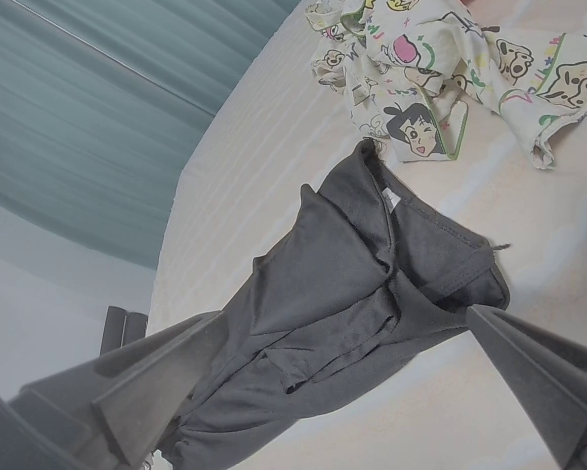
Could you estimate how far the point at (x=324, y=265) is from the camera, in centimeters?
The picture puts the point at (x=324, y=265) at a depth of 22.1 centimeters.

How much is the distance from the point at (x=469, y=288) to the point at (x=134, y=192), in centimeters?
The distance separating the point at (x=469, y=288) and the point at (x=134, y=192) is roughly 221.7 centimeters.

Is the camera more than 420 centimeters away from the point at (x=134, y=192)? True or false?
False.

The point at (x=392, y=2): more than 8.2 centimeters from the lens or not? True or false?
True.

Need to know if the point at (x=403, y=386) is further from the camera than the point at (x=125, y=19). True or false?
False.

